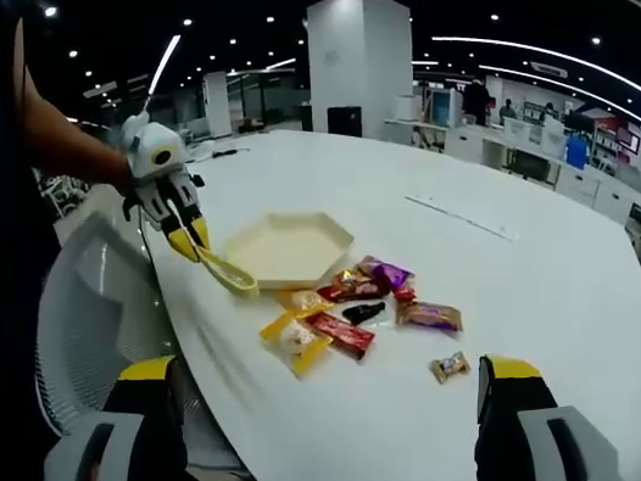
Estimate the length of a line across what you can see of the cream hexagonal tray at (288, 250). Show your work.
Physical size: about 20.7 cm
Opposite edges: (224, 251), (346, 251)
Size in pixels = 346 - 224 = 122 px
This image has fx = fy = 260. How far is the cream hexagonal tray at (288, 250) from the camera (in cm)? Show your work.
Depth = focal length * physical size / size in pixels = 260 * 20.7 / 122 = 44.1 cm
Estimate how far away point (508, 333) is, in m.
0.264
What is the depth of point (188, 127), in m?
4.944
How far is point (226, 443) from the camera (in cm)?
18.1
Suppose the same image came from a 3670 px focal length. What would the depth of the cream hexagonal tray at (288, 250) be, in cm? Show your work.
Depth = focal length * physical size / size in pixels = 3670 * 20.7 / 122 = 622.7 cm
